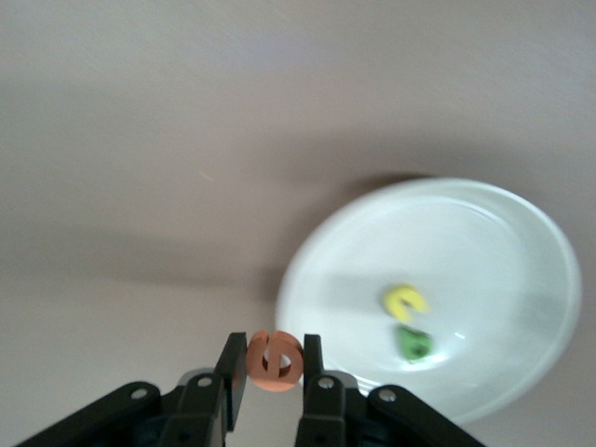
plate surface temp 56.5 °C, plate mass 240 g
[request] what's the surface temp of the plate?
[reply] The plate's surface temp is 56.5 °C.
[request] Which is nearer to us in this shot, the surface at 494,308 or the surface at 27,154?
[reply] the surface at 27,154
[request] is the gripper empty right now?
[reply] No, it's holding an orange piece between its fingers.
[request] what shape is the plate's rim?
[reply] Round
[request] what is distance of the surface at 551,238 to the camera
Round it. Spell it out.
[reply] twenty-two centimetres
[request] dist the surface at 27,154 to the spot at 521,251? Round it. Spell it out.
[reply] thirty-three centimetres
[request] Can you tell how far the spot at 521,251 is from the camera? Round it. Spell it out.
[reply] twenty-four centimetres
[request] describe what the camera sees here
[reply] A black gripper holds a small orange piece with cutouts next to a white plate that has a yellow piece and a green piece on it, all over a plain light surface.
